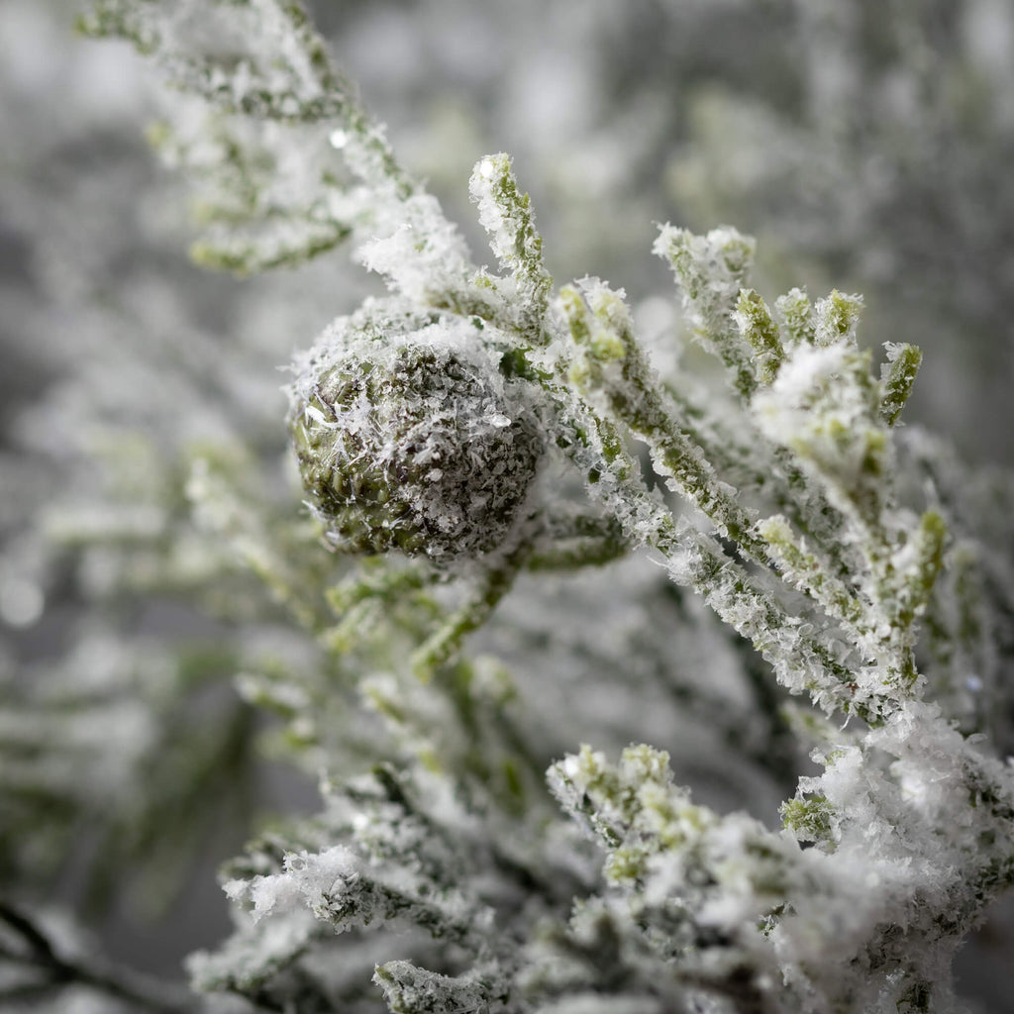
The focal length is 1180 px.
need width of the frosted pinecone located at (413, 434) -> 0.012 meters.
